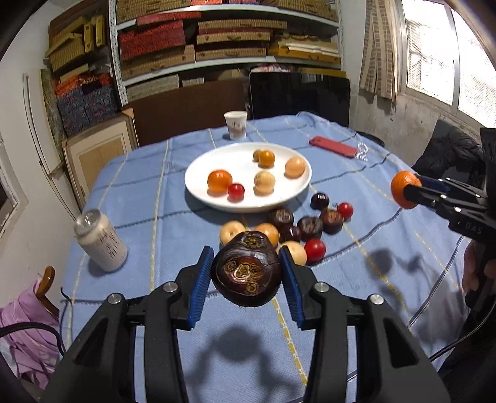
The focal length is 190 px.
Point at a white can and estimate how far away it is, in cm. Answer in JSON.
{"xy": [101, 245], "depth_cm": 21.1}
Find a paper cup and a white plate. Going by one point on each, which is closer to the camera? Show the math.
Paper cup: pixel (236, 124), depth ≈ 55.1 cm
White plate: pixel (198, 177), depth ≈ 39.7 cm
Compare the depths: 39.7 < 55.1
Closer to the camera: white plate
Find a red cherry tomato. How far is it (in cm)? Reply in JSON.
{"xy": [236, 191], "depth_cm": 33.1}
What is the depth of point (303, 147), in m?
0.53
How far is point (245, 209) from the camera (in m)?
0.29
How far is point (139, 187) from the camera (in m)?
0.42
